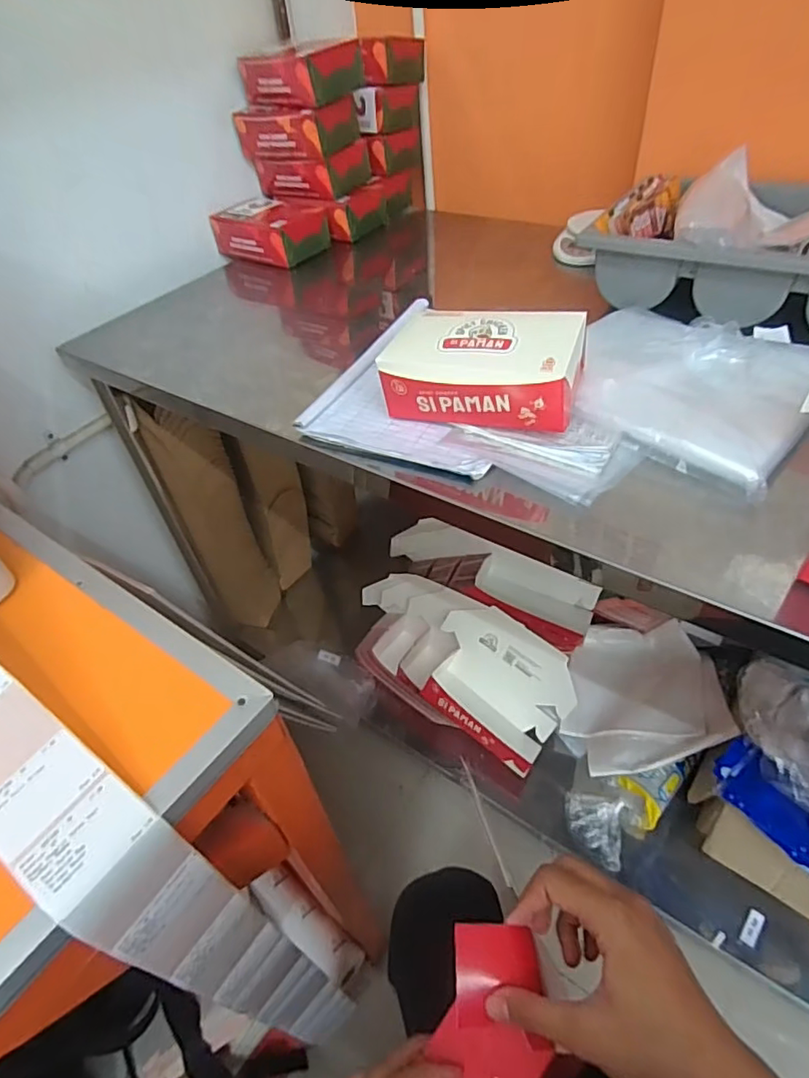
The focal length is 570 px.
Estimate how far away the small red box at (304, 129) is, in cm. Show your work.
Edge pixels: (238, 140), (359, 125)
True size ≈ 20.2 cm
Apparent size = √((359 - 238)² + (140 - 125)²) = 122 px
Depth = focal length × true size / apparent size = 570 × 20.2 / 122 = 94.4 cm
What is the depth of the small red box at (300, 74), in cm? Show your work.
Edge pixels: (242, 84), (363, 69)
True size ≈ 19.3 cm
Apparent size = √((363 - 242)² + (84 - 69)²) = 122 px
Depth = focal length × true size / apparent size = 570 × 19.3 / 122 = 90.2 cm
